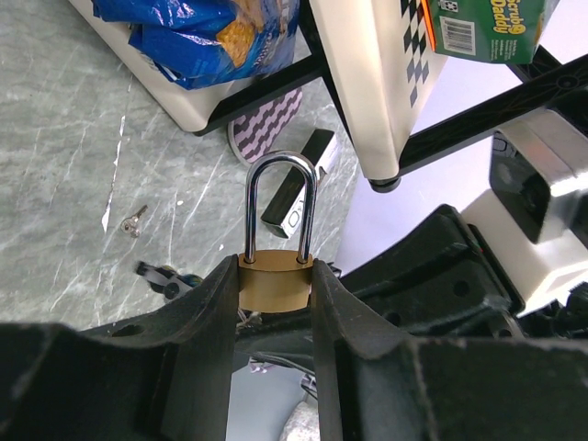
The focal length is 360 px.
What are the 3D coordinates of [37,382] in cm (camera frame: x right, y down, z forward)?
(-2.6, 1.6, 3.6)

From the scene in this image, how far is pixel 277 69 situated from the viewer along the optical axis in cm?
41.5

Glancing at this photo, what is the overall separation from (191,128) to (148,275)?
0.208 metres

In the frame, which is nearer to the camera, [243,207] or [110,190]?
[110,190]

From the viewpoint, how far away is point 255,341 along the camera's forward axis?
0.179 meters

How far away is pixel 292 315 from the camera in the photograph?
0.588 ft

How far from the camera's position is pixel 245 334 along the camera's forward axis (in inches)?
7.15

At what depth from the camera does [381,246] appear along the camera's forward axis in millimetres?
859

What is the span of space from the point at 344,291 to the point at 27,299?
311 mm

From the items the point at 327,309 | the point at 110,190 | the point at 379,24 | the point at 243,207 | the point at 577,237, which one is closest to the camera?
the point at 327,309

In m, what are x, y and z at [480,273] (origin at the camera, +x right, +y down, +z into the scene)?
(0.080, 0.022, 0.153)

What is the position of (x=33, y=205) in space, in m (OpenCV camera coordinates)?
(-0.205, -0.014, 0.282)

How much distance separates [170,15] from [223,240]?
31.8cm

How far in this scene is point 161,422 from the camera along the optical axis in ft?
0.214

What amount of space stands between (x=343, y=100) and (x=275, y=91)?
0.566 feet

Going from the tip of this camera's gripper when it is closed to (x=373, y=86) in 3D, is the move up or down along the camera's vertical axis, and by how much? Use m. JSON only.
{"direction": "up", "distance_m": 0.092}

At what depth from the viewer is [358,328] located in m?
0.078

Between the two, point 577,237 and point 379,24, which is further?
point 379,24

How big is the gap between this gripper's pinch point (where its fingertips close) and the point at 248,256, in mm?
13

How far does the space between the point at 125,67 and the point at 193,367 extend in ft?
1.012

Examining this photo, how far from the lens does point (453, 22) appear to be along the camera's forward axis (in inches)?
8.90

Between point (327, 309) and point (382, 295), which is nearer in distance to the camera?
point (327, 309)

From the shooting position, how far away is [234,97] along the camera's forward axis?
0.373 meters

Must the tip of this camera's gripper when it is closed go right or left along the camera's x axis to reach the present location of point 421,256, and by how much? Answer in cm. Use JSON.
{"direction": "right", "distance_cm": 6.7}

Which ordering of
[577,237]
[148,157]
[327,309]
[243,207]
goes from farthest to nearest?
1. [243,207]
2. [148,157]
3. [577,237]
4. [327,309]

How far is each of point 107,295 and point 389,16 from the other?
350mm

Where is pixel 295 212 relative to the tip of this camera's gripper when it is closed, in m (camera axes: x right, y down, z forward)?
(0.010, -0.033, 0.403)
